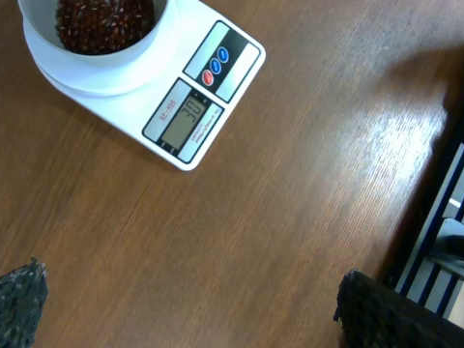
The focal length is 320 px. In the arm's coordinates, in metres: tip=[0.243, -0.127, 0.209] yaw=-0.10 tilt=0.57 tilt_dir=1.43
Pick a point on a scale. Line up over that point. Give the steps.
Scale: at (165, 95)
Where the gripper would land: (190, 234)
Gap right in the picture ≈ -0.027 m
Gap up in the picture ≈ 0.134 m
Picture right, in the arm's axes = (cos(yaw), sin(yaw)) = (cos(-0.10), sin(-0.10)) = (0.995, -0.100)
Picture up, in the arm's axes = (-sin(yaw), cos(yaw)) = (0.100, 0.995)
Move = gap right × picture right + gap up × picture up = -0.027 × (0.995, -0.100) + 0.134 × (0.100, 0.995) = (-0.013, 0.136) m
New position = tip + move = (0.243, -0.127) + (-0.013, 0.136) = (0.230, 0.009) m
Distance to move = √((-0.013)² + 0.136²) = 0.137 m
Lined up already (within 0.02 m)? 0.137 ≥ 0.02, so no
